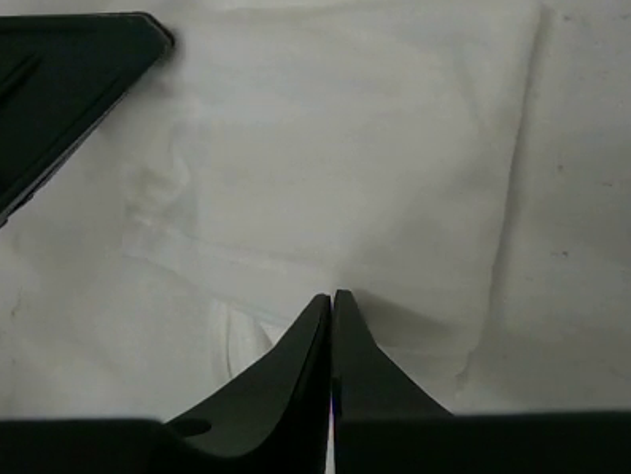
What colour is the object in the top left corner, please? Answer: It is a very dark colour, close to black with a greenish tint.
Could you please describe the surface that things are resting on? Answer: A pale, off-white surface with small dark specks
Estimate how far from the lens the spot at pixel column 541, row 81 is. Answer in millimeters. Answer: 141 millimeters.
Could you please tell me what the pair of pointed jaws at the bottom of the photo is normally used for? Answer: They are normally used for gripping and picking things up.
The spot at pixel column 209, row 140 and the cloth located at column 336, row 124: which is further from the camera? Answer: The spot at pixel column 209, row 140.
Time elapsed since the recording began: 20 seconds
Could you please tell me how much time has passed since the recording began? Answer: 20 seconds have passed since the recording began.
